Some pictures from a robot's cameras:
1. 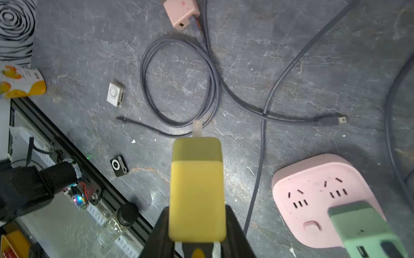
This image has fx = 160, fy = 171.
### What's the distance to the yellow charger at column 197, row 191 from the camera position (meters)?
About 0.074 m.

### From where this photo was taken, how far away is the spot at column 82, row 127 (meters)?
About 0.365 m.

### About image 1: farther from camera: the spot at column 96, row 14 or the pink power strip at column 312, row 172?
The spot at column 96, row 14.

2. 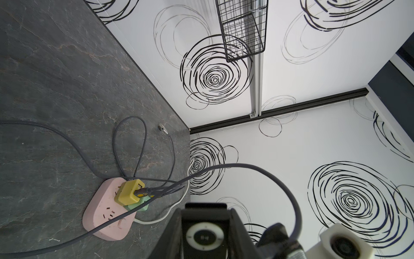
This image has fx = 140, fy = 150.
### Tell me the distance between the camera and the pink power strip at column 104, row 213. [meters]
About 0.270 m.

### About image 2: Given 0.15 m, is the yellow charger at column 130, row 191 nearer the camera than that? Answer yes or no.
No.

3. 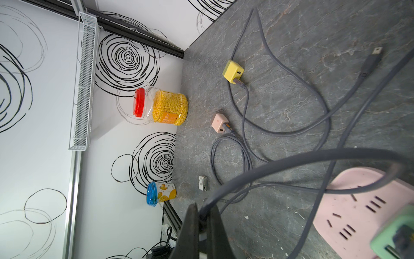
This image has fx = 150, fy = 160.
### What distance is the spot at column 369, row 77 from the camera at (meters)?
About 0.179 m.

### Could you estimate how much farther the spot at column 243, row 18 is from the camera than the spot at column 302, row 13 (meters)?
About 0.127 m.

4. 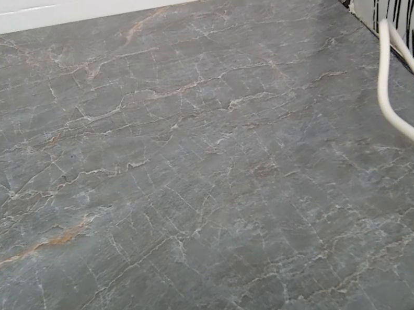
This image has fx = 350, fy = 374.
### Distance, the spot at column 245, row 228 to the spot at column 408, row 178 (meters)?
About 0.112 m.

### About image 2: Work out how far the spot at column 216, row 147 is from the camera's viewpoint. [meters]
About 0.856 m.

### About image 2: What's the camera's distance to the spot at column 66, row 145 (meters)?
About 0.258 m.

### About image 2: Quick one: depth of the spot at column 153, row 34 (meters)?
About 0.466 m.

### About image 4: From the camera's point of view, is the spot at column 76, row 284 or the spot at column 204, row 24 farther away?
The spot at column 204, row 24.

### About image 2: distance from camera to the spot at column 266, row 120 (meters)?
About 0.839 m.

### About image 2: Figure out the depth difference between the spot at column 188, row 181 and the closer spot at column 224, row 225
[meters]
About 0.605 m.

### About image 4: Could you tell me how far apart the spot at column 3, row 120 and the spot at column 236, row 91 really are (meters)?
About 0.197 m.

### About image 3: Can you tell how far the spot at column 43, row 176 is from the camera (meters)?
About 0.535 m.

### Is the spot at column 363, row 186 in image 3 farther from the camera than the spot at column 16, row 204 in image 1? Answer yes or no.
No.

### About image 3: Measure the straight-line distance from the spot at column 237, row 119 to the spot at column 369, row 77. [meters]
About 0.226 m.

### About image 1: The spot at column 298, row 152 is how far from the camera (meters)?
About 0.228 m.

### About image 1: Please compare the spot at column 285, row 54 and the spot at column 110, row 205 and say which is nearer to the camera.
The spot at column 285, row 54.

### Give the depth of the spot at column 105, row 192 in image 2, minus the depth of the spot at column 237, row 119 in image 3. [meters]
-0.087 m.

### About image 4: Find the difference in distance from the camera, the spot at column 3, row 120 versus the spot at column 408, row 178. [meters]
About 0.064 m.

